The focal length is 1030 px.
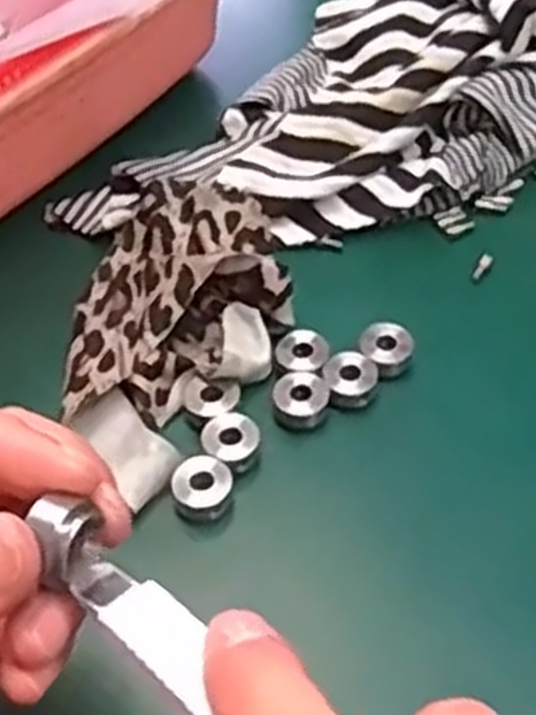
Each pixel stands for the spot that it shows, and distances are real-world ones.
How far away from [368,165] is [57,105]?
0.130m

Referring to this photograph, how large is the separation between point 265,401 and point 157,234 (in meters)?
0.083

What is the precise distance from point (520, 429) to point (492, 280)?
2.83 inches

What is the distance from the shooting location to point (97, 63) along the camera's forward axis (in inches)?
16.49

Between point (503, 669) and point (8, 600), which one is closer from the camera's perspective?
point (8, 600)

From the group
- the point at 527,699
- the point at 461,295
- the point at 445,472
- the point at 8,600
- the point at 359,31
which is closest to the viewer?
the point at 8,600

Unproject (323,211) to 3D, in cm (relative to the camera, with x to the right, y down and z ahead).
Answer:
(2.3, -6.1, 42.8)

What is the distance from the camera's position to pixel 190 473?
34.5cm

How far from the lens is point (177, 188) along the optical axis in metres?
0.409

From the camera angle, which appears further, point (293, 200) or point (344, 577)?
point (293, 200)

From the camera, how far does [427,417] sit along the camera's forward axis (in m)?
0.376

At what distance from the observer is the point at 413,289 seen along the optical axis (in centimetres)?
41.4

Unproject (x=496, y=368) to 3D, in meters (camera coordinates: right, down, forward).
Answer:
(0.087, 0.004, 0.390)

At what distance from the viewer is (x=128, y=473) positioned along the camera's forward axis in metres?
0.349

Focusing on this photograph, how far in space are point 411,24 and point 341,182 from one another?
0.379ft

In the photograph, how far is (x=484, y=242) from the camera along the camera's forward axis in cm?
42.8

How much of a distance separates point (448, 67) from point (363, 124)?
0.049m

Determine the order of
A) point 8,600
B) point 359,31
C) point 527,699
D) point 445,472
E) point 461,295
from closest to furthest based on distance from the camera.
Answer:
point 8,600
point 527,699
point 445,472
point 461,295
point 359,31

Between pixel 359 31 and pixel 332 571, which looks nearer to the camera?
pixel 332 571

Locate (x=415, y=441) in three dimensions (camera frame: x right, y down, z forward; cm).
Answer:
(5.3, 3.0, 37.0)

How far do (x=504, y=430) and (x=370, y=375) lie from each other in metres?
0.053

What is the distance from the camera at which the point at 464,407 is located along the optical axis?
0.378 metres

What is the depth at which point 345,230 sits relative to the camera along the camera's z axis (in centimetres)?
42.8
